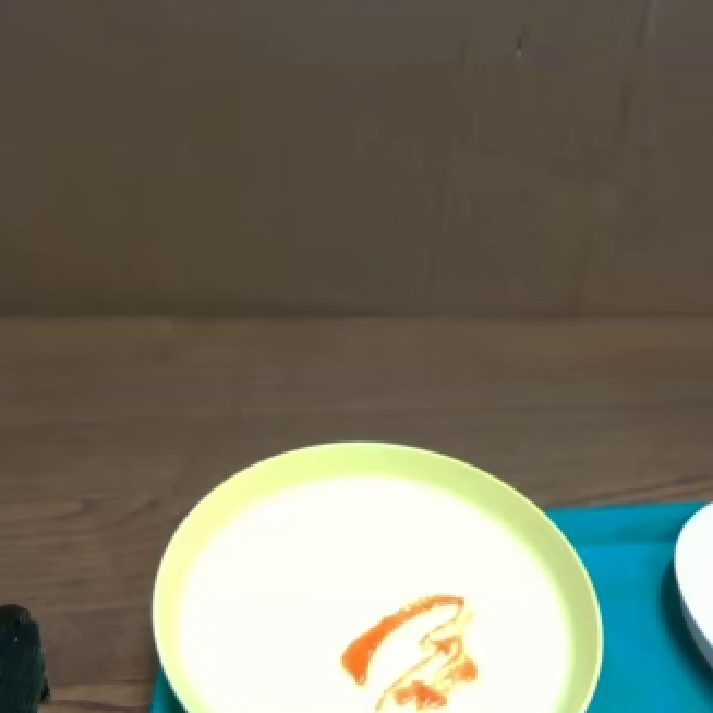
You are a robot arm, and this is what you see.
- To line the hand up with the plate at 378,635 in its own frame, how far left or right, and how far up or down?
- 0.2 centimeters to the left, then 14.9 centimeters down
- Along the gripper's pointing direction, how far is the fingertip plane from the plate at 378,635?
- About 15.1 centimeters
